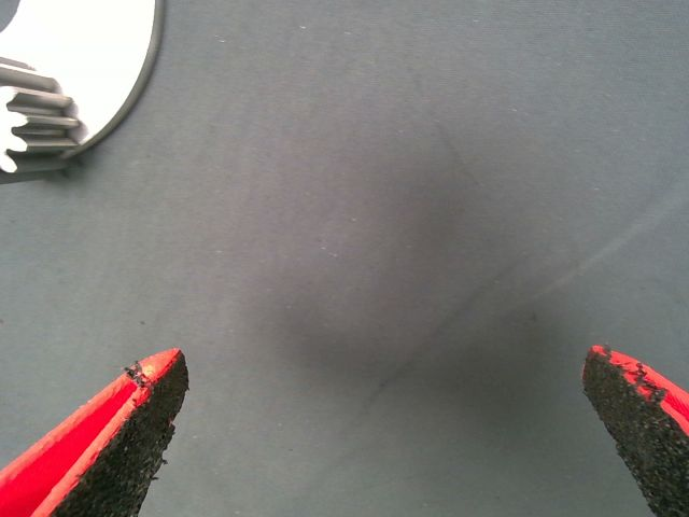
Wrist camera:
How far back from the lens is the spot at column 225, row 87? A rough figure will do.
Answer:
~159 mm
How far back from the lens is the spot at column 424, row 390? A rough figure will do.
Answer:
~196 mm
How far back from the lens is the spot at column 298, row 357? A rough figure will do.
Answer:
~192 mm
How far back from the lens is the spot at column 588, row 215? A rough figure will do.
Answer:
~171 mm
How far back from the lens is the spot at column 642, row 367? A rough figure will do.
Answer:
~82 mm
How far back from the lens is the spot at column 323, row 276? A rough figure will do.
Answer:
~180 mm
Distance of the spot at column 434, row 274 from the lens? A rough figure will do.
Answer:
~179 mm
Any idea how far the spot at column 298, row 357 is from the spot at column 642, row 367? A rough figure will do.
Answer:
~140 mm
